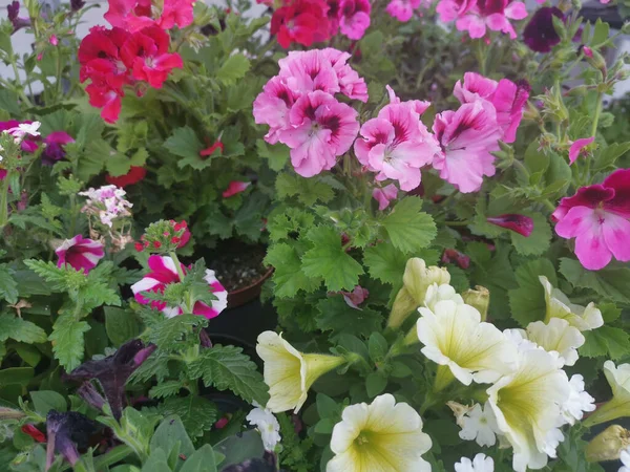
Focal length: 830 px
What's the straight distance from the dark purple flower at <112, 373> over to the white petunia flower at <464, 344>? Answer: My estimate is 21.3 cm.
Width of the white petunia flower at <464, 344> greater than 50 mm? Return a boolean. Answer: True
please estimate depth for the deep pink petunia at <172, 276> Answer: Its depth is about 60.1 cm.
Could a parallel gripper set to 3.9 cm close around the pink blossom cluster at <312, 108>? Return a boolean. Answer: False
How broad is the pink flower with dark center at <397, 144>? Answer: I'd say 6.2 cm.
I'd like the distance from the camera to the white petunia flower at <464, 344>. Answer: 48.5 cm or so.
